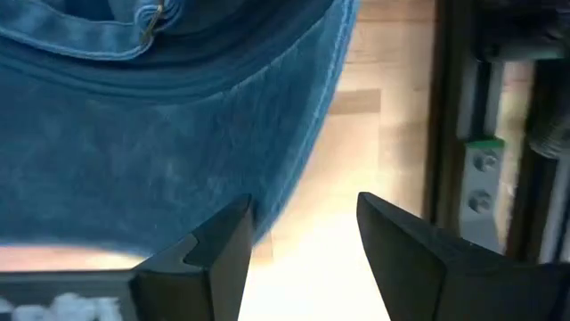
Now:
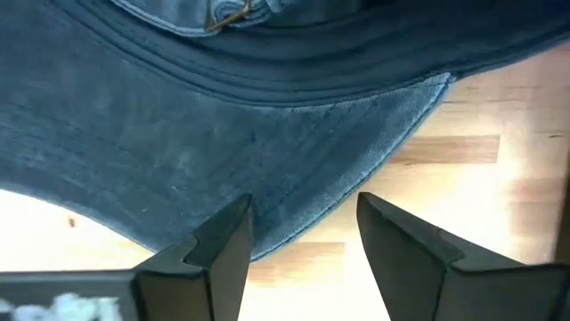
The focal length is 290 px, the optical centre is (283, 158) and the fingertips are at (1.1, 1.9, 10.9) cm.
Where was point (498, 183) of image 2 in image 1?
[382, 128]
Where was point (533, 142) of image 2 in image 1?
[403, 94]
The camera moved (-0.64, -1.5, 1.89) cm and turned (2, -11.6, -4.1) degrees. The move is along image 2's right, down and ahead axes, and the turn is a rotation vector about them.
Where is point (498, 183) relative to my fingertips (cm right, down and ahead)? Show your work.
In image 1: (382, 128)
Lens distortion: small
Without the rotation = (382, 128) rotated by (-2, 11.6, 4.1) degrees = (455, 146)
Disparity in x = 455 − 498 = -43 px
Pixels from centre = 455 − 283 = 172 px
Depth = (focal length × move right − pixels from centre × move ahead) ÷ disparity = (290 × (-0.64) − 172 × 1.89) ÷ (-43) = (-185.6 − 325.08) ÷ (-43) = -510.68 ÷ (-43) = 11.9 cm
Right of the camera = (x − centre x) × depth ÷ focal length = (498 − 283) × 11.9 ÷ 290 = 8.8 cm
Down from the camera = (y − centre y) × depth ÷ focal length = (183 − 158) × 11.9 ÷ 290 = 1.0 cm
From the fingertips = (right, down, depth) − fingertips = (8.8, 1.0, 11.9) − (1.1, 1.9, 10.9) = (7.7, -0.9, 1.0) cm
If I closed now, would that point be between the fingertips? no
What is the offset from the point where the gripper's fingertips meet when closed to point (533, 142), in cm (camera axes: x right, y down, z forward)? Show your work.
In image 1: (403, 94)
Lens distortion: small
Without the rotation = (403, 94) rotated by (-2, 11.6, 4.1) degrees = (483, 110)
Disparity in x = 483 − 533 = -50 px
Pixels from centre = 483 − 283 = 200 px
Depth = (focal length × move right − pixels from centre × move ahead) ÷ disparity = (290 × (-0.64) − 200 × 1.89) ÷ (-50) = (-185.6 − 378) ÷ (-50) = -563.6 ÷ (-50) = 11.3 cm
Right of the camera ≈ 9.9 cm
Down from the camera ≈ -0.6 cm
From the fingertips = (right, down, depth) − fingertips = (9.9, -0.6, 11.3) − (1.1, 1.9, 10.9) = (8.8, -2.5, 0.4) cm
If I closed now, would that point be between the fingertips? no
